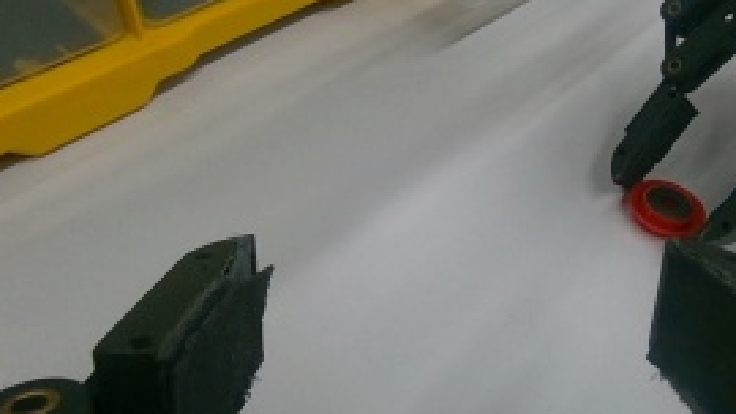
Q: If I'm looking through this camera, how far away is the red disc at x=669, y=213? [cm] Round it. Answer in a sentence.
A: The depth of the red disc at x=669, y=213 is 23 cm.
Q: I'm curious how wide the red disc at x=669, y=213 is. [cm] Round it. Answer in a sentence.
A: Edge to edge, the red disc at x=669, y=213 spans 3 cm.
